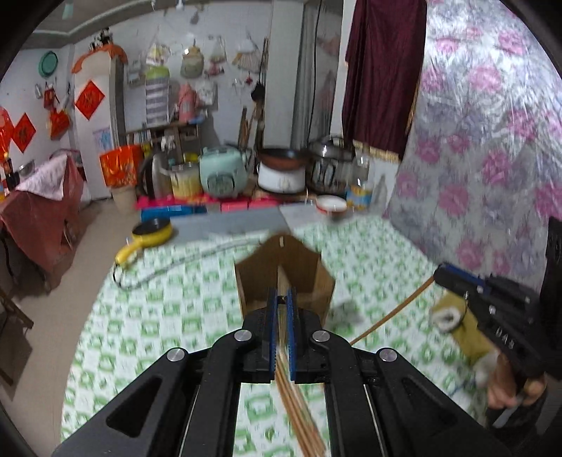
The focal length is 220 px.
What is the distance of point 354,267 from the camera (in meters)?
0.56

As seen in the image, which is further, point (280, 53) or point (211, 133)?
point (211, 133)

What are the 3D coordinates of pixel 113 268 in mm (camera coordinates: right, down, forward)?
(-506, 84, 500)

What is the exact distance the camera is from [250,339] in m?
0.08

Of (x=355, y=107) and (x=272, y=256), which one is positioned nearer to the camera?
(x=272, y=256)

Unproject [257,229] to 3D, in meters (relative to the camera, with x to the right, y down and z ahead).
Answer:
(-0.085, -0.037, 0.735)

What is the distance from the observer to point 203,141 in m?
2.13

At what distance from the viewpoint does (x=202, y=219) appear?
794 millimetres

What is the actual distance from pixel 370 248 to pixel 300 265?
0.38m

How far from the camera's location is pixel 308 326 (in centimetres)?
9.2

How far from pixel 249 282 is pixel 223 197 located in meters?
0.67

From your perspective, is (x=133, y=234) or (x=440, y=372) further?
(x=133, y=234)

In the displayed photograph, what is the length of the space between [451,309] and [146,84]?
242.4cm

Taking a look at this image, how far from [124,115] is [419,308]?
285.2 cm

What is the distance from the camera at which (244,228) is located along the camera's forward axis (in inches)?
29.11

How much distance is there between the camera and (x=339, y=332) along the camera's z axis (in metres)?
0.38

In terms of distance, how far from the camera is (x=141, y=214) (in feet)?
2.89

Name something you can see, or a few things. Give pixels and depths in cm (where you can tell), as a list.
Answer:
- yellow pan (154,232): 62.0 cm
- brown wooden utensil holder (302,267): 35.8 cm
- grey cable (175,263)
